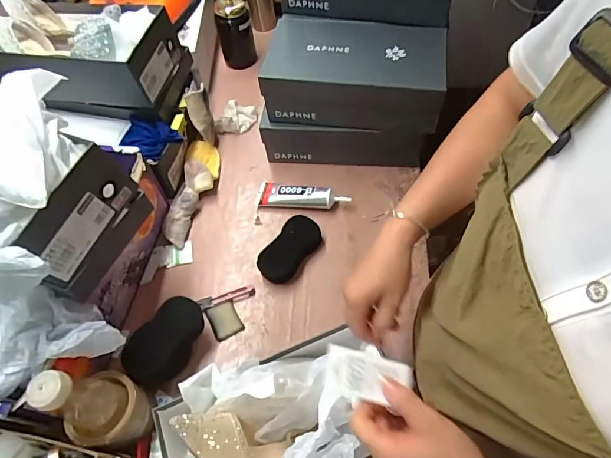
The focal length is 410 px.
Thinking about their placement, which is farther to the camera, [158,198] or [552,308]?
[158,198]

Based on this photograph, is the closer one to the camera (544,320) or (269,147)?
(544,320)

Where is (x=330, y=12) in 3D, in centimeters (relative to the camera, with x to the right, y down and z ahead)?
(4.5, -38.6, 74.5)

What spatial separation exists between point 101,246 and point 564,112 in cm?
52.3

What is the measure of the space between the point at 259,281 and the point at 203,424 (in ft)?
0.96

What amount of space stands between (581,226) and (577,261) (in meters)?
0.02

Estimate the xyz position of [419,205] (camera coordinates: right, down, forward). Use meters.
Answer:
(0.124, -0.025, 0.445)

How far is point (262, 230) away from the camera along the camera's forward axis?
2.450 feet

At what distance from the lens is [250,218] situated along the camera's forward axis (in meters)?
0.77

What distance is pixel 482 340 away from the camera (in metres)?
0.32

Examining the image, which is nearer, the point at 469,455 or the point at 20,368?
the point at 469,455

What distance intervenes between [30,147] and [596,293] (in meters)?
0.52

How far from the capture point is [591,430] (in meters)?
0.22

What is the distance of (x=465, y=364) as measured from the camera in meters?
0.35

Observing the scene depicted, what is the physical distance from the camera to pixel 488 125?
0.43 m

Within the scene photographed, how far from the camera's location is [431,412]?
34.4 centimetres

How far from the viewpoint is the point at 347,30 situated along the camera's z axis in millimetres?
729

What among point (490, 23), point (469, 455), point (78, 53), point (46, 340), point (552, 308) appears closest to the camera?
point (552, 308)

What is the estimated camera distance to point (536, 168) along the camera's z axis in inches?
10.48

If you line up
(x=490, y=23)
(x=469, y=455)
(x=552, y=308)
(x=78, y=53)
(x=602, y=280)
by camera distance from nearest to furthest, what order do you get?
(x=602, y=280) < (x=552, y=308) < (x=469, y=455) < (x=78, y=53) < (x=490, y=23)

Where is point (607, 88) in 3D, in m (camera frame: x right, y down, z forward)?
(0.167, -0.078, 0.225)

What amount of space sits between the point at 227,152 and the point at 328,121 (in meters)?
0.23

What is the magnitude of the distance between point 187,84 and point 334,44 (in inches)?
12.23
